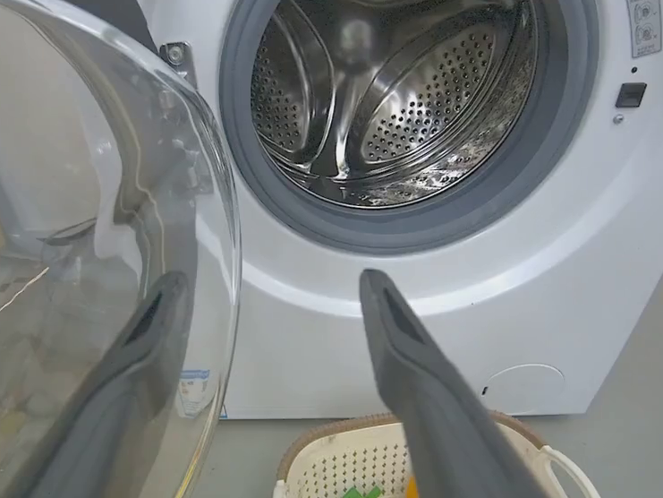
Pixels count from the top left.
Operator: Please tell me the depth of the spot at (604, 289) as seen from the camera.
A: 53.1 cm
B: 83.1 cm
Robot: A: 53.1 cm
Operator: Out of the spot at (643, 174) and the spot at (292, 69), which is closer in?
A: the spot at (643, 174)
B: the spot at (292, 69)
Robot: A: the spot at (643, 174)
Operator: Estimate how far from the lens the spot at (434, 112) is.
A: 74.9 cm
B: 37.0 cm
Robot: A: 74.9 cm
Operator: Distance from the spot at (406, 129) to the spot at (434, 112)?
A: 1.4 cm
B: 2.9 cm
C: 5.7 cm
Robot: C: 5.7 cm
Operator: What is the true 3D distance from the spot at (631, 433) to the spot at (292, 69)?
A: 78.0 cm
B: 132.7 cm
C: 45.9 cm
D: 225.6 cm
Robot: A: 78.0 cm
